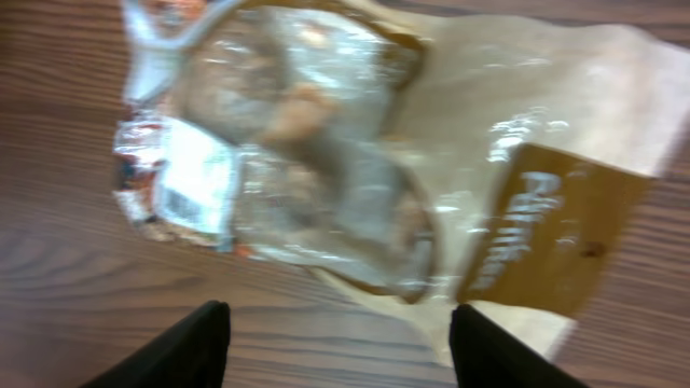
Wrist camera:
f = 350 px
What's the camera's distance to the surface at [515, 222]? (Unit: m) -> Approx. 0.13 m
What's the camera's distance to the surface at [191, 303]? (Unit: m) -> Approx. 0.21 m
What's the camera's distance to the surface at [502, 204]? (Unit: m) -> Approx. 0.13 m
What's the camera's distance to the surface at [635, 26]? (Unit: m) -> Approx. 0.13 m
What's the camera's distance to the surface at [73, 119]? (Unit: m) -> Approx. 0.20 m
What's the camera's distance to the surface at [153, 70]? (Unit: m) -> Approx. 0.15 m
